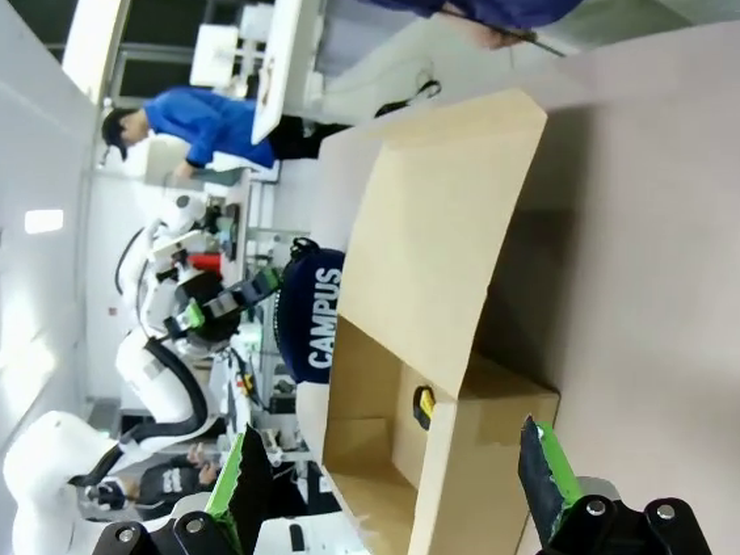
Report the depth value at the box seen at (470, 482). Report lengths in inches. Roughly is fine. It's 11 inches away.
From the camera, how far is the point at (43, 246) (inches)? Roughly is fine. 144 inches, roughly.
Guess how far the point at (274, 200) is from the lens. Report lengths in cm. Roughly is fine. Depth: 537 centimetres.
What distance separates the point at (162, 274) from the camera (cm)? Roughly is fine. The depth is 59 centimetres.
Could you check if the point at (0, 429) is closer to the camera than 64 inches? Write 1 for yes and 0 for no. 0
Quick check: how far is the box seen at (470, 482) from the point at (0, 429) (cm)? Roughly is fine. My estimate is 361 centimetres.
